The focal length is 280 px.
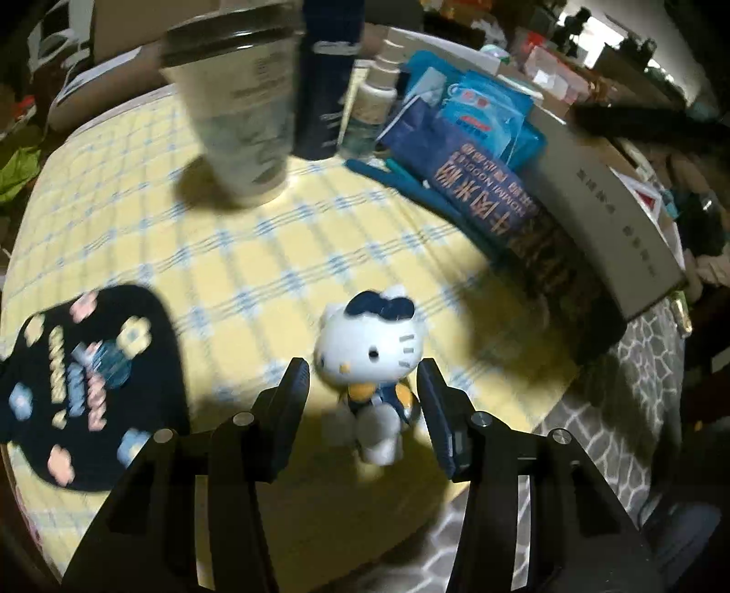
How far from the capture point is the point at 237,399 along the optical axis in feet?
0.396

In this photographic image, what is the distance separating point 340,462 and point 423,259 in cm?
13.5

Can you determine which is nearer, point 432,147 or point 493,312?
point 493,312

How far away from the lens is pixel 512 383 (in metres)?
0.153

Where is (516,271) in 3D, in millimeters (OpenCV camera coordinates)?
(123, -20, 201)

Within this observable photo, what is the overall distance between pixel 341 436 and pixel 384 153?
0.224 meters

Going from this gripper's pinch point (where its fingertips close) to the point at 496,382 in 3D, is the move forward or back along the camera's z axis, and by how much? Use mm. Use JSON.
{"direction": "forward", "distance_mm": 21}

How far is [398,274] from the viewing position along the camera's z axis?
0.175 m

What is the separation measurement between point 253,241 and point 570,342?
0.809ft

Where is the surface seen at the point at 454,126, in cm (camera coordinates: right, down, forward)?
(7.7, -14.3, 19.7)

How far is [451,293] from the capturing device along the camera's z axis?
6.93 inches

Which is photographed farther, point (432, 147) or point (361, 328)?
point (432, 147)

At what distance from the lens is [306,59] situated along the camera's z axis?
6.07 inches

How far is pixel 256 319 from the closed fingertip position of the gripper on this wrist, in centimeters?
6.2

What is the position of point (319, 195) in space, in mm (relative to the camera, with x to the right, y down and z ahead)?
(-32, -74, 195)

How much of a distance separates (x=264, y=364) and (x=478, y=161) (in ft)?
0.679

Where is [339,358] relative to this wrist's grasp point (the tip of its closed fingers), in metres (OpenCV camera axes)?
(-0.010, -0.008, -0.013)

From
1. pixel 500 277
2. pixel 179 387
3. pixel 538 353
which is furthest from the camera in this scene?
pixel 500 277

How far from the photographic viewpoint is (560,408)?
0.149m

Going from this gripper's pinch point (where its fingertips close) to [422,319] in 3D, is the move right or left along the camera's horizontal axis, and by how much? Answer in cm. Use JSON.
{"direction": "right", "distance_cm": 3.6}

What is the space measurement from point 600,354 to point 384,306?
20.1cm

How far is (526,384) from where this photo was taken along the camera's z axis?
15.4 cm

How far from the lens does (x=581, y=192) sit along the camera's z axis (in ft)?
0.509

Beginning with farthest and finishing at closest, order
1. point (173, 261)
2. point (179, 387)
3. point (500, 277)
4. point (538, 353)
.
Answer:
1. point (500, 277)
2. point (538, 353)
3. point (173, 261)
4. point (179, 387)

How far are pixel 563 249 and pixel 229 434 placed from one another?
22.5cm

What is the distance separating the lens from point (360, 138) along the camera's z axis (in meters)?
0.211

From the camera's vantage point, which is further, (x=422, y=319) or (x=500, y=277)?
(x=500, y=277)
